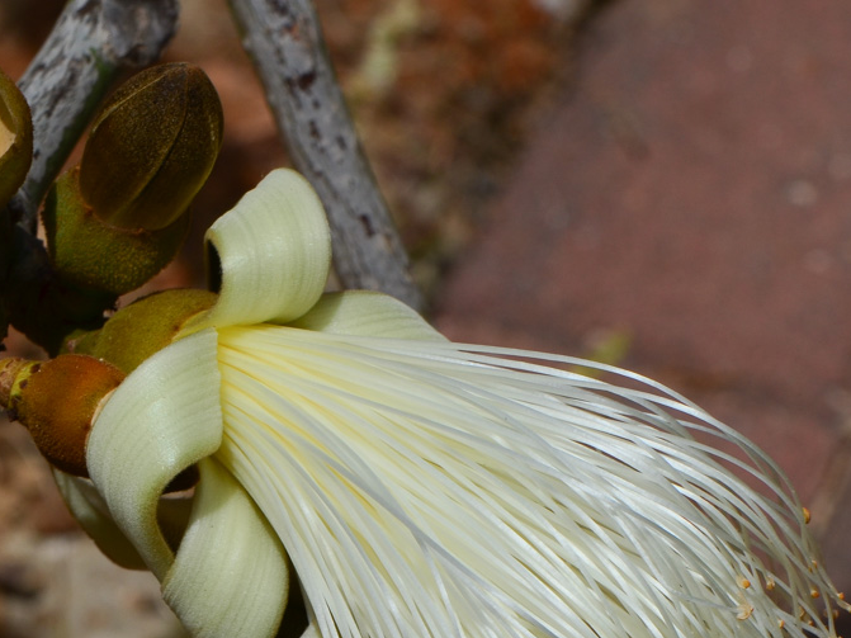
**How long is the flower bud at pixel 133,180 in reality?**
Approx. 0.024 meters

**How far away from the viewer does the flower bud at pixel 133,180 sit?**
Approx. 0.251 meters

